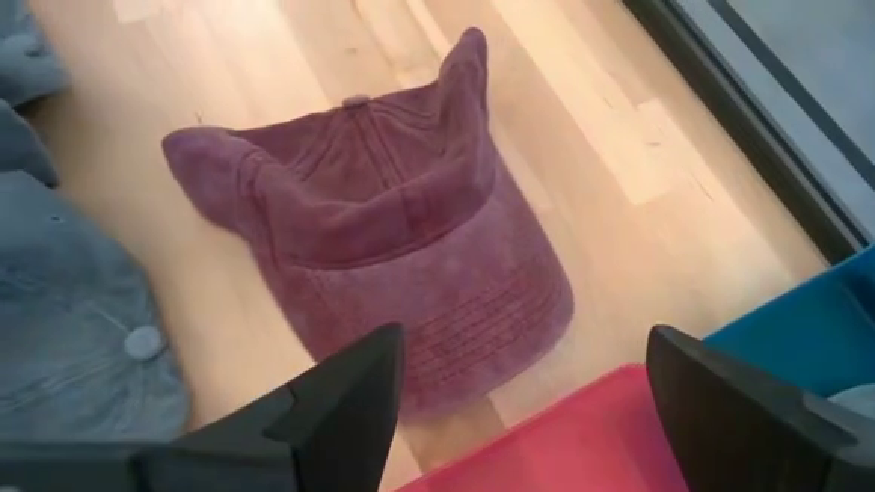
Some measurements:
Tell me which is farther from the gripper's fingertips, the red hat at [408, 224] or the top button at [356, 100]. -> the top button
Can you tell me if the grey hat at [92, 385] is right or left of the top button in this shot? -> left
On the screen, which way vertically is the grey hat at [92, 385] from the red hat at [408, 224]? Up or down? -> down
